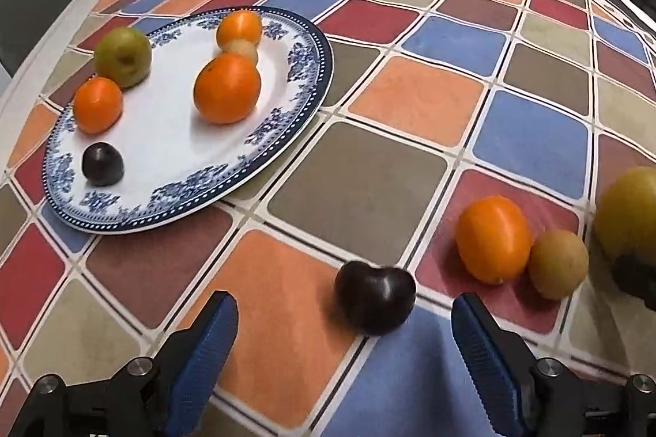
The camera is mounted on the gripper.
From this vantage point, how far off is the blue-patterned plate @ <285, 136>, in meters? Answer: 0.168 m
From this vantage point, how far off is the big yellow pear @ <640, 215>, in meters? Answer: 0.109 m
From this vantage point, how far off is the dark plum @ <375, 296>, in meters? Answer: 0.116 m
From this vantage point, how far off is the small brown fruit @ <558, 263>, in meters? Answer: 0.118 m
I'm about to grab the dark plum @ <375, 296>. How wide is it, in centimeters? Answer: 2.9 cm
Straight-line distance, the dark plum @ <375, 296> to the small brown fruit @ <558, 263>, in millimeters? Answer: 73 mm
